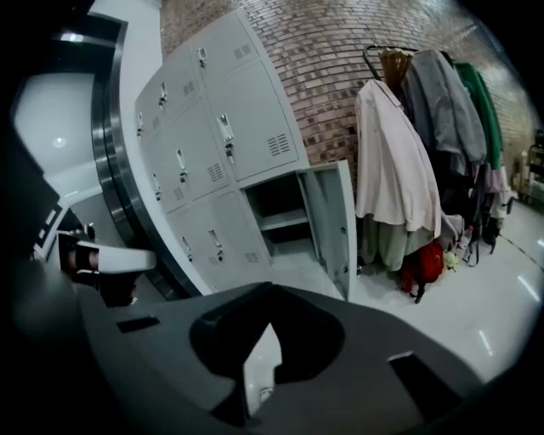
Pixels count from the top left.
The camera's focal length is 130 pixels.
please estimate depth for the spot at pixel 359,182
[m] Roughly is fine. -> 0.62 m
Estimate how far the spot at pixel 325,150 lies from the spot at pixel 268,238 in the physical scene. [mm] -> 670 mm
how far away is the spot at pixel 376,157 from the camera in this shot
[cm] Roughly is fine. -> 47 cm
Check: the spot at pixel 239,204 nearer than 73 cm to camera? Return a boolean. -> true
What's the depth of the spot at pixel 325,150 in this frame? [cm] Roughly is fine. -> 74 cm
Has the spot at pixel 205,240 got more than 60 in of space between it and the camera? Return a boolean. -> false
